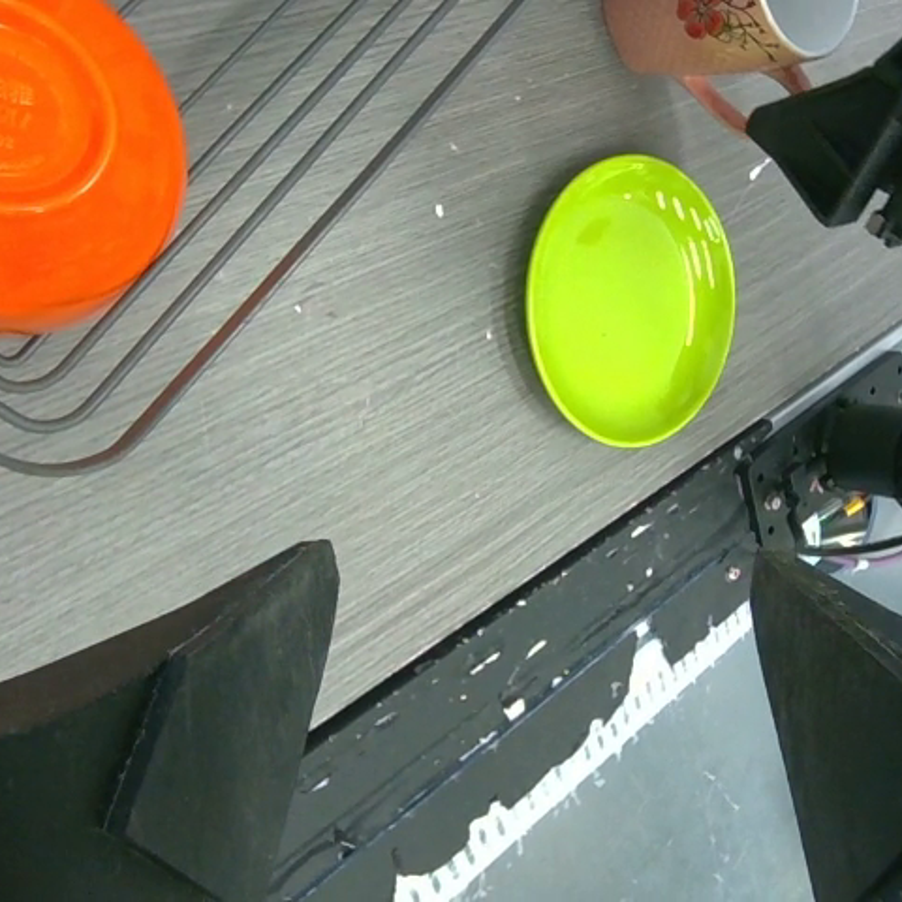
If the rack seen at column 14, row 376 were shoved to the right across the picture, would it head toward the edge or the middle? the middle
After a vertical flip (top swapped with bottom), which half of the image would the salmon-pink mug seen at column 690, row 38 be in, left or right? right
